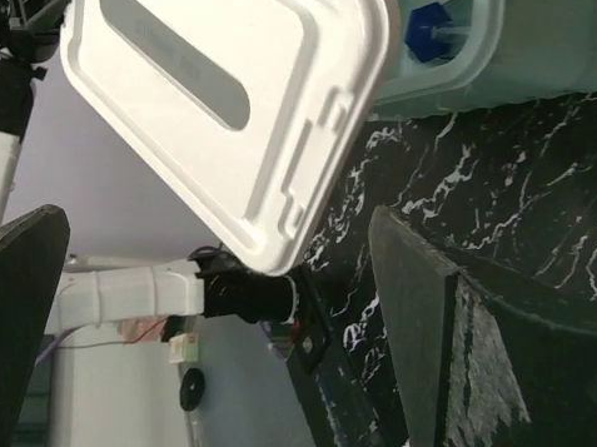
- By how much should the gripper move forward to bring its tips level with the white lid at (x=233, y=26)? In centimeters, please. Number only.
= 16.1
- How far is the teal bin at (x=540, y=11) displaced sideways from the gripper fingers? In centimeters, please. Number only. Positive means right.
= 18.4
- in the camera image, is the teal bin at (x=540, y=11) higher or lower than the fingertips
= higher
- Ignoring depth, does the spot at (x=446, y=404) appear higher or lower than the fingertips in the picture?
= lower
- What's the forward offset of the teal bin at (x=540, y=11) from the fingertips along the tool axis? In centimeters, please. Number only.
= 18.1
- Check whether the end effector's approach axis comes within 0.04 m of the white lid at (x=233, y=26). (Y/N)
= N
